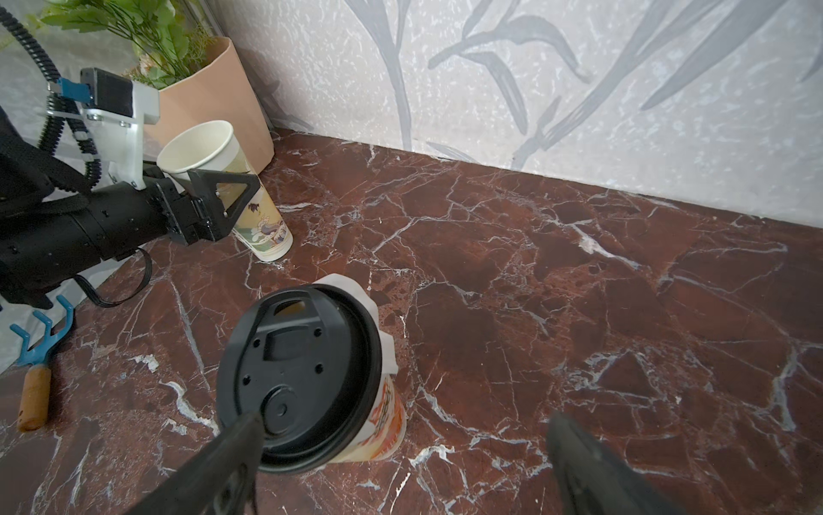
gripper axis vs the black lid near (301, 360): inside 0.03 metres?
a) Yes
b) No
b
